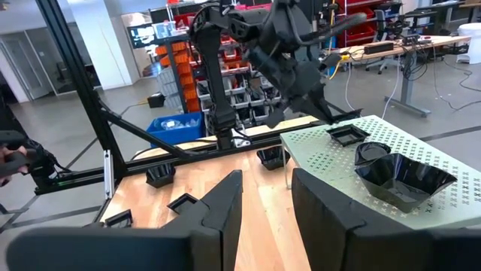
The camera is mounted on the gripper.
Input: how far r the fingers from the larger curved-rim square plate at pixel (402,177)
Report lengths in cm.
Output: 33.5 cm
